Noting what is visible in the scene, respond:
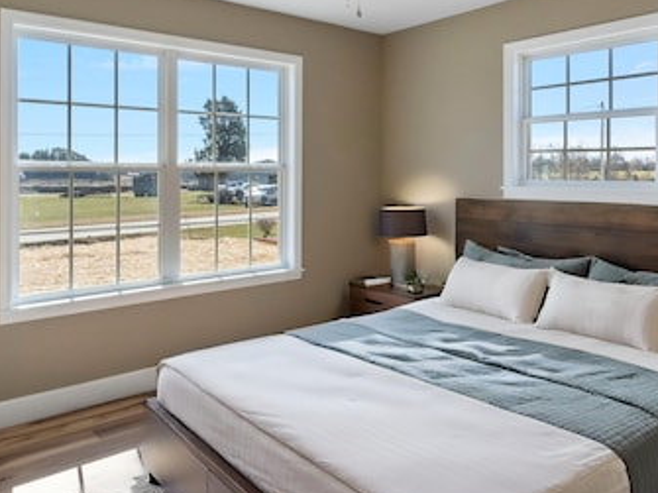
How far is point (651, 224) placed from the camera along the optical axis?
11.1 ft

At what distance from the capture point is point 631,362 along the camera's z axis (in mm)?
2704

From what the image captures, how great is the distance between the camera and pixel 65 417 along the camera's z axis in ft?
11.6

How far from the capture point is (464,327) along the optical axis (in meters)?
3.30

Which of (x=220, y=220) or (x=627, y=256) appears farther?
(x=220, y=220)

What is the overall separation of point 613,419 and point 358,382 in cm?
96

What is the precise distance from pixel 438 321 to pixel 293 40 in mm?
2434

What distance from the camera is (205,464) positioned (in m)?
2.29

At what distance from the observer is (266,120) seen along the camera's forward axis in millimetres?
4420

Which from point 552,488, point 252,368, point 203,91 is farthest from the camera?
point 203,91

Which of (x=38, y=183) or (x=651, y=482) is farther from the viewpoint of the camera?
(x=38, y=183)

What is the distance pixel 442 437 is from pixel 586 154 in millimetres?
2587

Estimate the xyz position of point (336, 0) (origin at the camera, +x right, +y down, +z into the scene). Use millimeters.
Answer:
(56, -1764, 3944)

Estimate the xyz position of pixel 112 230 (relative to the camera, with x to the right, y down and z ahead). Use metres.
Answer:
(-1.41, -0.12, 3.75)

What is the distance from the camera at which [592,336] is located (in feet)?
10.1

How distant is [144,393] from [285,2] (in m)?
2.86

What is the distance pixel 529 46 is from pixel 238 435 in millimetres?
3213

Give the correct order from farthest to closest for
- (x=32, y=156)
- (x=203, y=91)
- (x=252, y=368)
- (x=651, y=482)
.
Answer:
(x=203, y=91)
(x=32, y=156)
(x=252, y=368)
(x=651, y=482)

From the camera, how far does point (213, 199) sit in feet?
13.8

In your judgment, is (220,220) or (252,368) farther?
(220,220)

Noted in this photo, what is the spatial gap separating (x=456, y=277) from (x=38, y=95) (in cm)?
284

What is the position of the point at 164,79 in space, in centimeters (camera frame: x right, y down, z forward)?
(-112, -115, 381)

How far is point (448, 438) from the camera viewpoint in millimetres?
1951
